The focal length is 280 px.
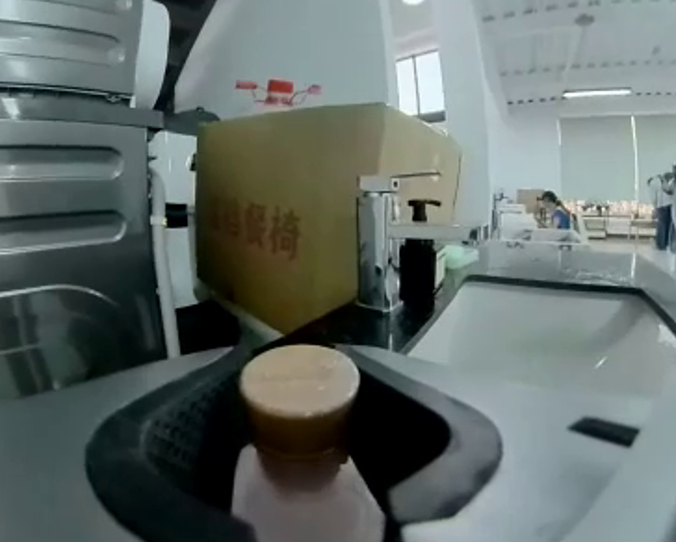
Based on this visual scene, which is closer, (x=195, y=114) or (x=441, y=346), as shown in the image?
(x=441, y=346)

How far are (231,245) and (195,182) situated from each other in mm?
237

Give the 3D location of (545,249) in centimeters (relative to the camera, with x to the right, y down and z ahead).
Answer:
(57.2, -3.6, 71.0)

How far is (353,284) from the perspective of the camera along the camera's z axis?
463mm

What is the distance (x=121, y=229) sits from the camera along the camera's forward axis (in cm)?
34.2

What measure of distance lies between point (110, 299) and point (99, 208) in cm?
14.0

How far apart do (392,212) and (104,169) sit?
0.409m

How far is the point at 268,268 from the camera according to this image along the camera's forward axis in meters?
0.565

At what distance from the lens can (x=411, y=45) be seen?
315.8cm

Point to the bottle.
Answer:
(301, 518)

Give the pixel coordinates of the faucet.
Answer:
[383, 242]

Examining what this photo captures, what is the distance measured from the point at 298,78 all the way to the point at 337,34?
0.883 ft

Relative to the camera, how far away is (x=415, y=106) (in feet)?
12.313

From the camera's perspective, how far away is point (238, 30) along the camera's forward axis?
1.181 metres

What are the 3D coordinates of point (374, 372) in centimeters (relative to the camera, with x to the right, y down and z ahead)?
(1.1, 3.0, 8.5)

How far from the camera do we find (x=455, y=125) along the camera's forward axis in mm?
1496

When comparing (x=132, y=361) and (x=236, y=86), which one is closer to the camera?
(x=132, y=361)

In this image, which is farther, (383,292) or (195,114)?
(195,114)

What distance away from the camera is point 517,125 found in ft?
14.980
